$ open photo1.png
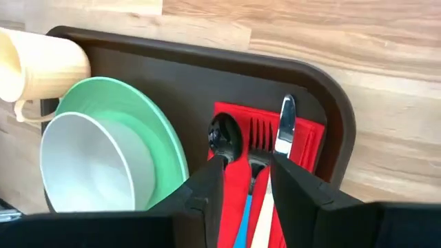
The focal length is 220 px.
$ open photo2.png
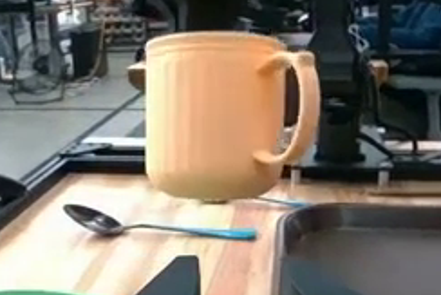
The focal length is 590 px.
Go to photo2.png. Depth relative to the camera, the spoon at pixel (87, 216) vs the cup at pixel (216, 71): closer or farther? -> Farther.
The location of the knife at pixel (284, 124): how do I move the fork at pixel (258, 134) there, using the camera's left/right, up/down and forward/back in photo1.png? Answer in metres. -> Right by 0.024 m, up by 0.011 m, back by 0.016 m.
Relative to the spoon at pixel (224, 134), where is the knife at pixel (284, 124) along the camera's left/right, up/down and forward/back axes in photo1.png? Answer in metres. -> Right by 0.060 m, up by 0.011 m, back by 0.013 m.
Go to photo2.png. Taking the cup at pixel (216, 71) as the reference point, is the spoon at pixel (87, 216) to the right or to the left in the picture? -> Left.
